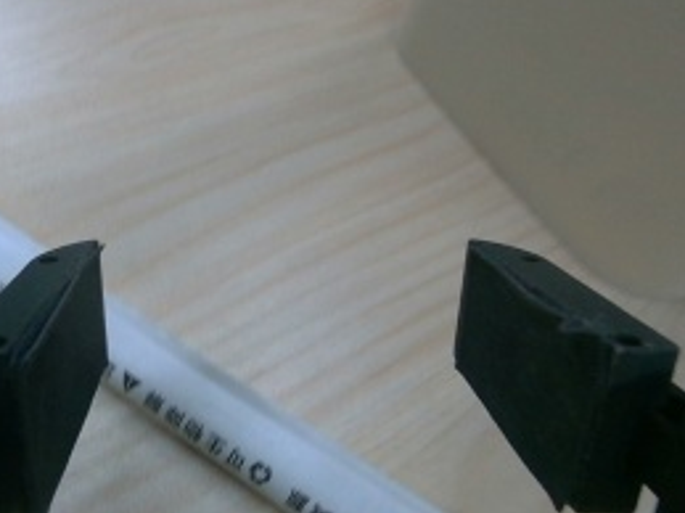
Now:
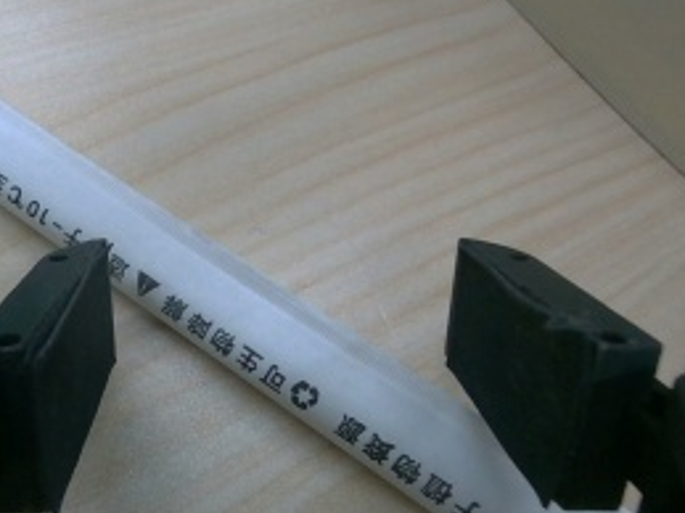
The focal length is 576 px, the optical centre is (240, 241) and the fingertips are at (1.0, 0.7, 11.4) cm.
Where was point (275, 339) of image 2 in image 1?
[235, 425]
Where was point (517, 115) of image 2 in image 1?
[443, 210]
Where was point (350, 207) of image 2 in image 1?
[300, 301]
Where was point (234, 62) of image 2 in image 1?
[201, 169]
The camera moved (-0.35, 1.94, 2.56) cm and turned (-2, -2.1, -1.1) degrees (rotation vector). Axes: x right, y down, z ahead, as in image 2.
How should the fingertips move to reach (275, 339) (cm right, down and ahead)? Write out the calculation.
Match in image 1: (235, 425)
Lens distortion: small
With the camera's turn undone = (235, 425) rotated by (2, 2.1, 1.1) degrees = (253, 403)
Parallax in y = 403 - 339 = 64 px
Pixels from centre = 403 - 241 = 162 px
Depth = (focal length * move down - pixels from centre * move ahead) / parallax = (576 * 1.94 - 162 * 2.56) / 64 = (1117.44 - 414.72) / 64 = 702.72 / 64 = 11.0 cm
Right of the camera = (x - centre x) * depth / focal length = (275 - 240) * 11.0 / 576 = 0.7 cm
Down from the camera = (y - centre y) * depth / focal length = (339 - 241) * 11.0 / 576 = 1.9 cm
From the fingertips = (right, down, depth) - fingertips = (0.7, 1.9, 11.0) - (1.0, 0.7, 11.4) = (-0.3, 1.2, -0.4) cm
Between the fingers? yes
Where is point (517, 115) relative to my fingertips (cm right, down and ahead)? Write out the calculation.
Match in image 1: (443, 210)
Lens distortion: small
With the camera's turn undone = (443, 210) rotated by (2, 2.1, 1.1) degrees = (468, 193)
Parallax in y = 193 - 115 = 78 px
Pixels from centre = 193 - 241 = -48 px
Depth = (focal length * move down - pixels from centre * move ahead) / parallax = (576 * 1.94 - (-48) * 2.56) / 78 = (1117.44 - (-122.88)) / 78 = 1240.32 / 78 = 15.9 cm
Right of the camera = (x - centre x) * depth / focal length = (517 - 240) * 15.9 / 576 = 7.6 cm
Down from the camera = (y - centre y) * depth / focal length = (115 - 241) * 15.9 / 576 = -3.5 cm
From the fingertips = (right, down, depth) - fingertips = (7.6, -3.5, 15.9) - (1.0, 0.7, 11.4) = (6.6, -4.2, 4.5) cm
Between the fingers? no
